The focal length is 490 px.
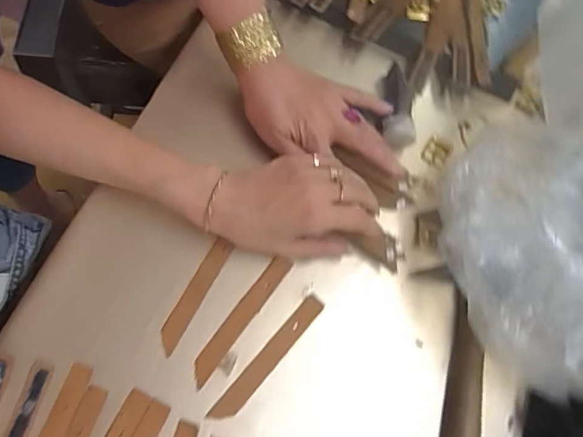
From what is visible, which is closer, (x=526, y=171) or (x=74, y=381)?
(x=74, y=381)

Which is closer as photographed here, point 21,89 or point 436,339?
point 21,89

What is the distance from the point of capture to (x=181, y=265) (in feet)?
1.331

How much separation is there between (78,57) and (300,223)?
51.4 centimetres

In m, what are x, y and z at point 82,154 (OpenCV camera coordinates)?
(-0.163, -0.050, 0.361)

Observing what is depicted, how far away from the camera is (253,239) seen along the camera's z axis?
39.0 cm

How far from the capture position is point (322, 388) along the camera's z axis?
1.314 ft

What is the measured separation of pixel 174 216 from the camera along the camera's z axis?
16.07 inches

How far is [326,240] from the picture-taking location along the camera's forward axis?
0.407 metres

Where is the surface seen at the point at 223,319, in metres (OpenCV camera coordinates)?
(-0.057, 0.083, 0.402)

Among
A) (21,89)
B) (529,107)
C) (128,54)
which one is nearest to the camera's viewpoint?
(21,89)

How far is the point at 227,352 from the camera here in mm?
394

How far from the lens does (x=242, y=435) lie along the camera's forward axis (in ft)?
1.232

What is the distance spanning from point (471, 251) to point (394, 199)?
9.2cm

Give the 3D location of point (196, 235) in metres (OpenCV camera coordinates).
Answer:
(-0.082, 0.015, 0.411)

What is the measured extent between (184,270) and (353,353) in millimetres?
155

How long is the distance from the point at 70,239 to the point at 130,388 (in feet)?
0.418

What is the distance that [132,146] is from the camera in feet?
1.212

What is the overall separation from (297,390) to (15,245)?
308 mm

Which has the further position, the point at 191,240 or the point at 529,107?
the point at 529,107

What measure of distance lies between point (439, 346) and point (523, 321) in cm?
7.8

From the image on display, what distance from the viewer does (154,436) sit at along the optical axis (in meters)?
0.364

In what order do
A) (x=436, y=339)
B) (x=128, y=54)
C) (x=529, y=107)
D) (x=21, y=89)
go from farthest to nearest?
(x=128, y=54) → (x=529, y=107) → (x=436, y=339) → (x=21, y=89)
